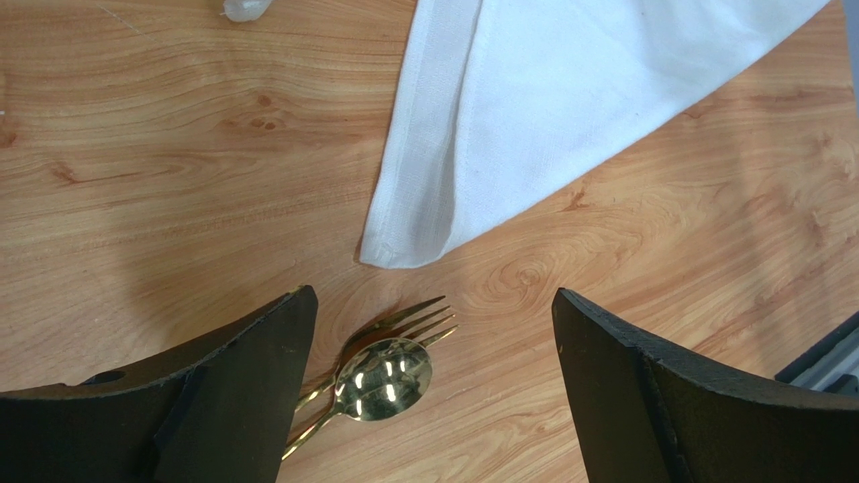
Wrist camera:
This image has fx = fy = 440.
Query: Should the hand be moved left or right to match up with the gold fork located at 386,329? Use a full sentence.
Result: Horizontally, the gold fork located at 386,329 is offset from the gripper to the left.
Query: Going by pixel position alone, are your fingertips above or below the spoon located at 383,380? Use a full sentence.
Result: In the picture, the fingertips are above the spoon located at 383,380.
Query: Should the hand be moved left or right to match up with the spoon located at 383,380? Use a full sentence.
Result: Horizontally, the spoon located at 383,380 is offset from the gripper to the left.
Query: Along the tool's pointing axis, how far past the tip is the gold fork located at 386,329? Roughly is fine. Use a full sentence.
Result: The forward offset of the gold fork located at 386,329 from the gripper's fingertips along the tool axis is 1 in.
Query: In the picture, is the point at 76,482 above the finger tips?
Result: No.
